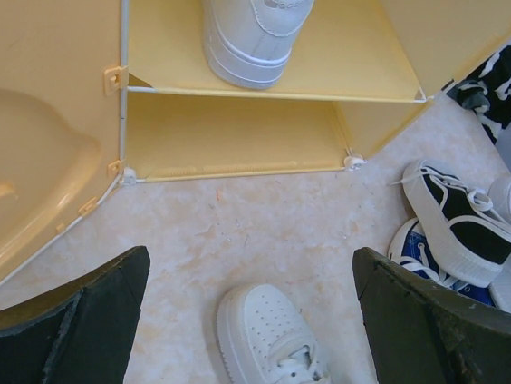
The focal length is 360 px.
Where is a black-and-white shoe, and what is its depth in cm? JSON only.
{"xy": [471, 240], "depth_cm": 41.4}
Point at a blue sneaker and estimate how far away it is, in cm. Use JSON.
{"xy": [409, 251], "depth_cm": 48.1}
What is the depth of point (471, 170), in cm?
65.8
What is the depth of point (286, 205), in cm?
48.3
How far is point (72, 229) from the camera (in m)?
0.38
